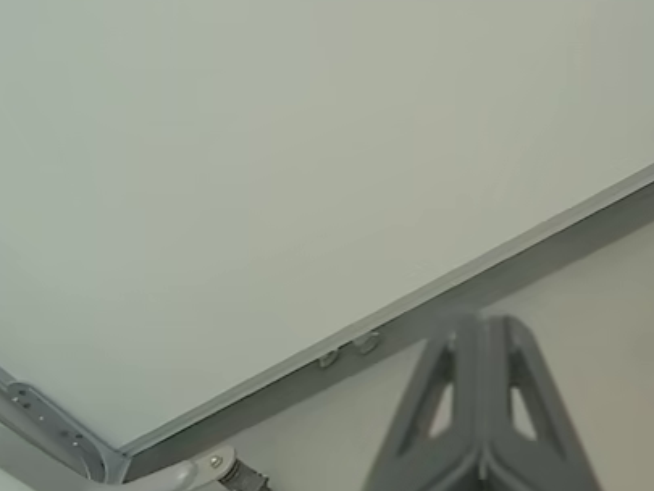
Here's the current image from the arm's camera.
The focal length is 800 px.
Q1. Check whether the distance from the camera to pixel (507, 58) exceeds 100cm. Answer yes or no.
A1. No.

Q2. Can you measure pixel (260, 144) to pixel (586, 391)? Reply in plain English.
A2. Close to 41.6cm.

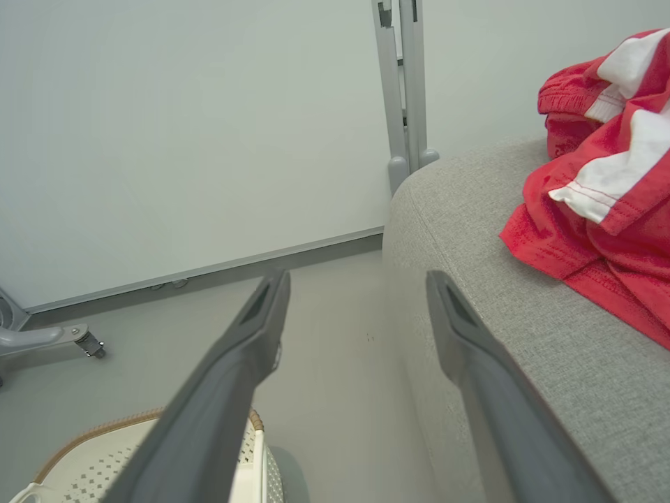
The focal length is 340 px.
Q3. Check whether the distance from the camera to pixel (456, 420) exceeds 50cm. Answer yes or no.
A3. No.

Q4. Can you measure pixel (495, 453) to pixel (188, 82)? Reply in plain English.
A4. Close to 67.8cm.

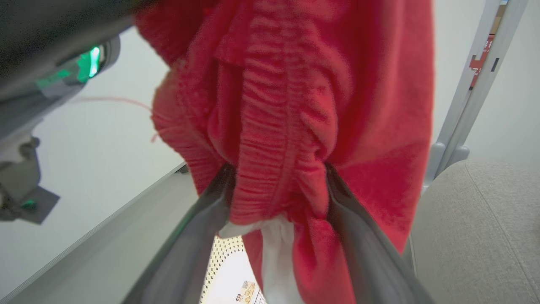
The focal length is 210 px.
Q5. Check whether the distance from the camera to pixel (484, 232) exceeds 70cm. Answer yes or no.
A5. No.

Q6. Can you measure pixel (108, 260) to pixel (484, 232)? Reply in plain English.
A6. Close to 88.1cm.

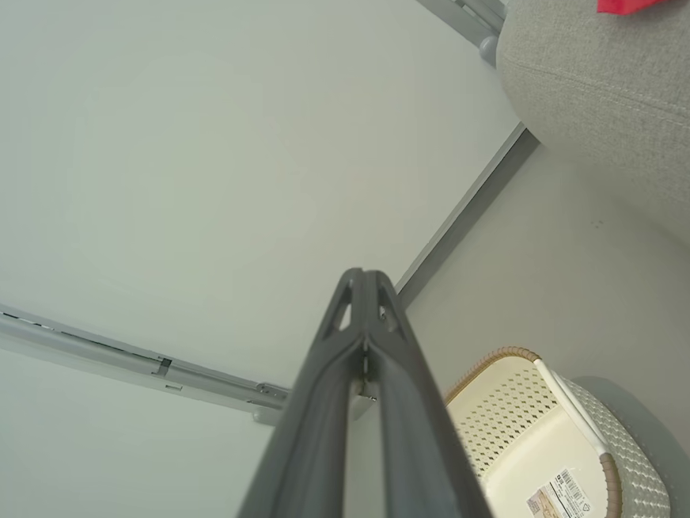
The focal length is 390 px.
Q7. Check whether the distance from the camera to pixel (578, 15) exceeds 17cm. Answer yes or no.
A7. Yes.

Q8. Can you measure pixel (570, 42) to pixel (669, 254)? Reply in plain English.
A8. Close to 34.1cm.

